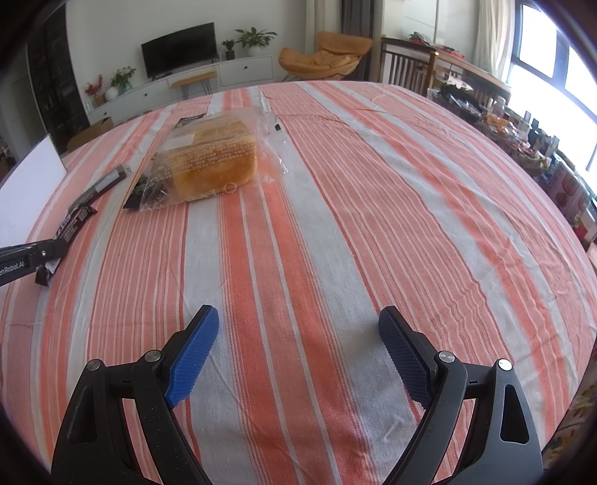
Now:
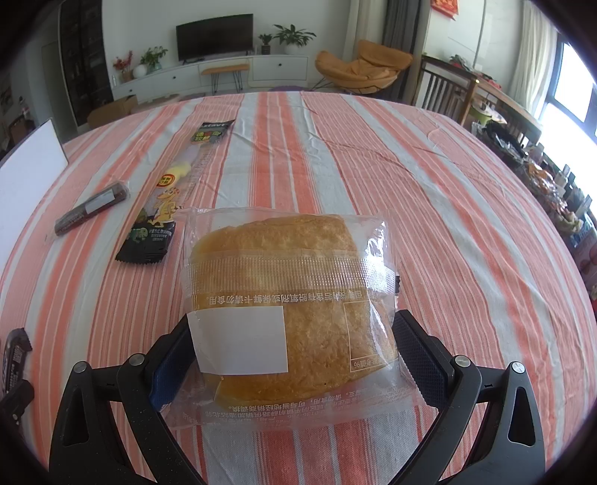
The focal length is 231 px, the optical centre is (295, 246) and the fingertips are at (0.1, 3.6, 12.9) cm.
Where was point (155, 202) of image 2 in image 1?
[151, 169]
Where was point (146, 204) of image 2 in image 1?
[143, 173]
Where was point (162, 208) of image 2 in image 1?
[157, 171]
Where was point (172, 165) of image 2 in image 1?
[161, 147]
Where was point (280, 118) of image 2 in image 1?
[242, 106]
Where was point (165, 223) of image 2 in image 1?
[160, 178]
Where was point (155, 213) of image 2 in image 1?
[152, 174]
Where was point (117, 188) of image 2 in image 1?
[120, 168]
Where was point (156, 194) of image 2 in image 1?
[151, 165]
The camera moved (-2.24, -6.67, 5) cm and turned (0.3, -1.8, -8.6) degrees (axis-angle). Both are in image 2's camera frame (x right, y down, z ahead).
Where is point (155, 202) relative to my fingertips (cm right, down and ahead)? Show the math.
Match in image 1: (151, 169)
Lens distortion: too large to triangulate
Depth: about 15.0 cm
Right of the camera: about -10.7 cm
Down from the camera: about -3.3 cm
From the fingertips = (right, down, depth) - fingertips = (-10.7, -3.3, 15.0) - (0.1, 3.6, 12.9) = (-10.8, -6.9, 2.1) cm
Would the fingertips close on that exact spot? no
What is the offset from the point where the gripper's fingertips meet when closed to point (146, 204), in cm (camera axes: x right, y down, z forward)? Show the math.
Match in image 1: (143, 173)
Lens distortion: too large to triangulate
Depth: about 14.9 cm
Right of the camera: about -11.5 cm
Down from the camera: about -3.2 cm
From the fingertips = (right, down, depth) - fingertips = (-11.5, -3.2, 14.9) - (0.1, 3.6, 12.9) = (-11.6, -6.8, 2.0) cm
Would the fingertips close on that exact spot? no
